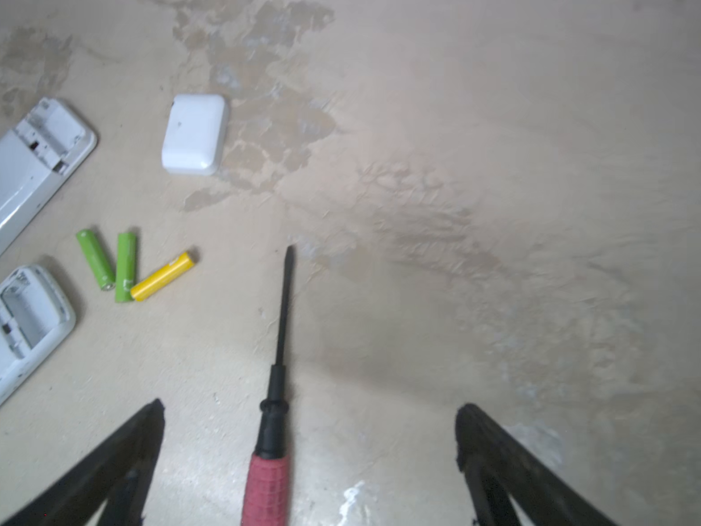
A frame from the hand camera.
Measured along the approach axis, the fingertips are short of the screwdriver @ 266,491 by 2.4 cm.
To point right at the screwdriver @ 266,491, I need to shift 2.1 cm to the left and 8.1 cm down.
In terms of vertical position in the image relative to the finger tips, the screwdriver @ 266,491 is further down.
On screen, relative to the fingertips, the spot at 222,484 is lower.
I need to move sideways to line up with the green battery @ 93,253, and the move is 14.2 cm to the left.
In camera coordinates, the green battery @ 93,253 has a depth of 20.1 cm.
